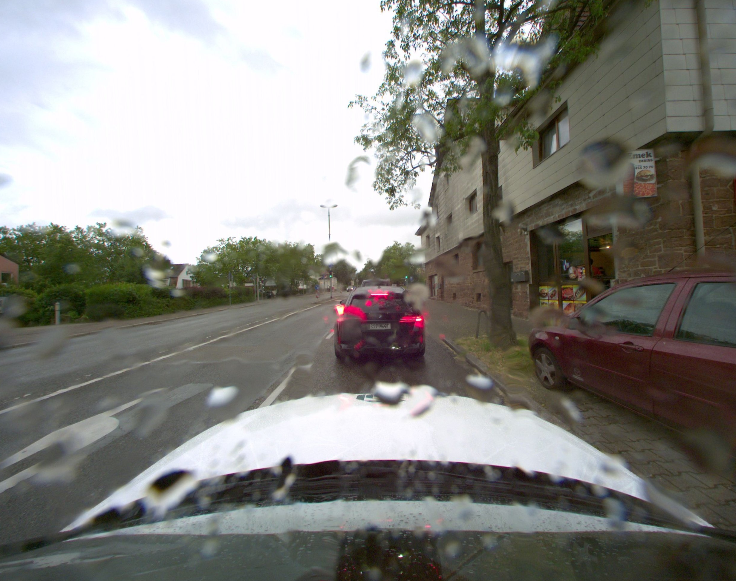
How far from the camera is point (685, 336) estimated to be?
7.34 feet

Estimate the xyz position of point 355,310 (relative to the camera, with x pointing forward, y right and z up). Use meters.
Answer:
(5.52, -0.24, -0.38)

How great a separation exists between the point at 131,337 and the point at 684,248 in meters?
14.9

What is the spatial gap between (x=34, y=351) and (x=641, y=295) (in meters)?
13.4

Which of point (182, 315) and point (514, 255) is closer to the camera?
point (514, 255)

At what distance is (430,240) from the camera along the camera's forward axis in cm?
2325

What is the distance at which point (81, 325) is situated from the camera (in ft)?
47.9

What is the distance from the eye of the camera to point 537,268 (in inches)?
374

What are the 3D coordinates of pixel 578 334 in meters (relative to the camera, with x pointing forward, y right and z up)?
(3.19, 2.35, -0.49)

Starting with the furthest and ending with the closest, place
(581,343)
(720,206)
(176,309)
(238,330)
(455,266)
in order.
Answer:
(176,309) → (455,266) → (238,330) → (720,206) → (581,343)

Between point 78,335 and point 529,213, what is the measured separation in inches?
687

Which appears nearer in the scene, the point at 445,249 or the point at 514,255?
the point at 514,255

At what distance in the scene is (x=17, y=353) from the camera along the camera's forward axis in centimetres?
845

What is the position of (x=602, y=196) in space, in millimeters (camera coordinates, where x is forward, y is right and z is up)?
(6504, 5442, 2141)

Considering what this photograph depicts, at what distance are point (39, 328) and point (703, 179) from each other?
960 inches

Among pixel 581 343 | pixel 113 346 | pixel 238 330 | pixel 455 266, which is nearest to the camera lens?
pixel 581 343

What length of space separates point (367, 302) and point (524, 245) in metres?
7.25

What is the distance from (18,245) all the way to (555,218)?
3007 inches

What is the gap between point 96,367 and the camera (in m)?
5.94

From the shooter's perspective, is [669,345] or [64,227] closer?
[669,345]

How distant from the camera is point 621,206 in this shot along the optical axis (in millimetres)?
6014

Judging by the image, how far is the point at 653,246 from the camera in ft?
17.7

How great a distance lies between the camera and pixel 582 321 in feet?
10.6
